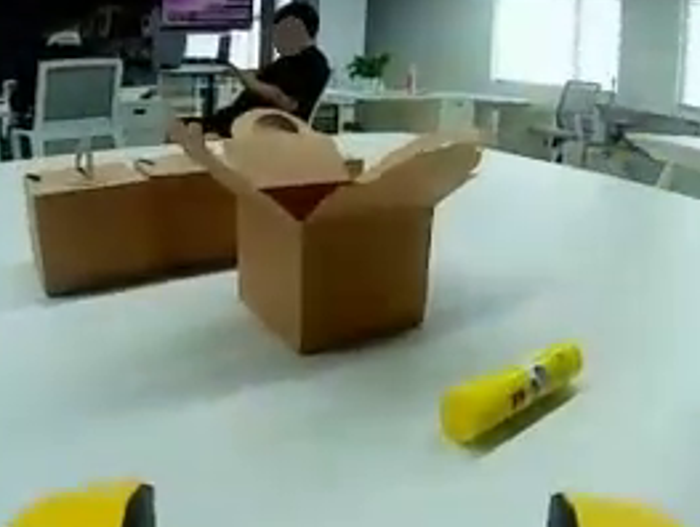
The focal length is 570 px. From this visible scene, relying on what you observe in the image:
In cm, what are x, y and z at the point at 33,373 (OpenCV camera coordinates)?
(-18.4, 6.6, 28.8)

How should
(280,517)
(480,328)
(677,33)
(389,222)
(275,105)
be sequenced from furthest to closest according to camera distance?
(677,33), (275,105), (480,328), (389,222), (280,517)

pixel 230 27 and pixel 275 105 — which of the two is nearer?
pixel 275 105

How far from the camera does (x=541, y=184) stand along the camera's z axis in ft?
2.914

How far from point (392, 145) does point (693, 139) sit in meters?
1.940

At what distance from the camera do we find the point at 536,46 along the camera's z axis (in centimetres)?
508.4

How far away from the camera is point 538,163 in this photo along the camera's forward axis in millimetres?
1095

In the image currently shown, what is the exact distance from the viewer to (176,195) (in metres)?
0.437

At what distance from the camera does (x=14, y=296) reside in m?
0.385

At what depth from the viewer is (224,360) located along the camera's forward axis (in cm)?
32.5

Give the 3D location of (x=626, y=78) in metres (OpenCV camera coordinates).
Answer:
(2.495, -1.630, 4.416)

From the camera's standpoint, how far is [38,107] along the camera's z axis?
7.457ft

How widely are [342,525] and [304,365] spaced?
5.05 inches

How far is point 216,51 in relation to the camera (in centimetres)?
330.1

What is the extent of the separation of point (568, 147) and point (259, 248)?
16.211ft

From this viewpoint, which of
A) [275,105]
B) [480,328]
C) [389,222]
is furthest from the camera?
[275,105]

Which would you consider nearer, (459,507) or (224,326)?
(459,507)

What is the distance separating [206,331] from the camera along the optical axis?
357 millimetres

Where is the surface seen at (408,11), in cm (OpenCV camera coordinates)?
(70.4, -294.9, 613.5)

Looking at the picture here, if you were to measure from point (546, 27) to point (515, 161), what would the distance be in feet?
15.224

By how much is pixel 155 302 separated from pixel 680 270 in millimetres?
493

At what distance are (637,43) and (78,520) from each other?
5304mm

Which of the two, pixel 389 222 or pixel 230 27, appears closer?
pixel 389 222
